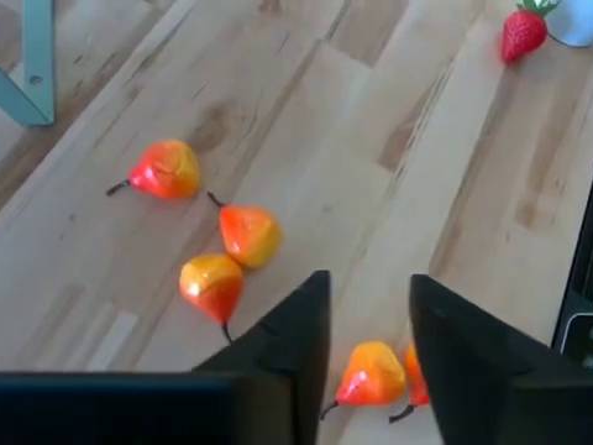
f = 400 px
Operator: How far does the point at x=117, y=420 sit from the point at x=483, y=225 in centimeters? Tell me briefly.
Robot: I get 25.8 centimetres.
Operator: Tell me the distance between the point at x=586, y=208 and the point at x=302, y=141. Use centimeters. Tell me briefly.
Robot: Straight line: 21.2 centimetres.
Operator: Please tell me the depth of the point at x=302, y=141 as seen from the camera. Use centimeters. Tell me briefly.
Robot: Close to 25.0 centimetres.
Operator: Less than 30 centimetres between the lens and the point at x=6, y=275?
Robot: Yes.
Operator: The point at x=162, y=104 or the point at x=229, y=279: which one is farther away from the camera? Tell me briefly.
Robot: The point at x=162, y=104 is the farther one.
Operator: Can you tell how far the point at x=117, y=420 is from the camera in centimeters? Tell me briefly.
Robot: 3.7 centimetres from the camera.
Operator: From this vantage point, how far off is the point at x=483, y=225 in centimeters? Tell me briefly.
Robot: About 25.4 centimetres from the camera.
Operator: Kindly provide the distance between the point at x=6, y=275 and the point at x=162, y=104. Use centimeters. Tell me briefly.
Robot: They're about 12.0 centimetres apart.
